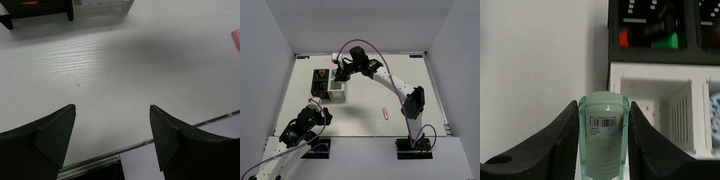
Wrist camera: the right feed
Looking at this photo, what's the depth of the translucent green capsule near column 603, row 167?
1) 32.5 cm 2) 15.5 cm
2
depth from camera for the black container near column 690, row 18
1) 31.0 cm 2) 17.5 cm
1
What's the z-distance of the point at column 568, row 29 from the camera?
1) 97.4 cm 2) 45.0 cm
2
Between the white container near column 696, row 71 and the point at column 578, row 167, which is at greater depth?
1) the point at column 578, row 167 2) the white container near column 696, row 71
1
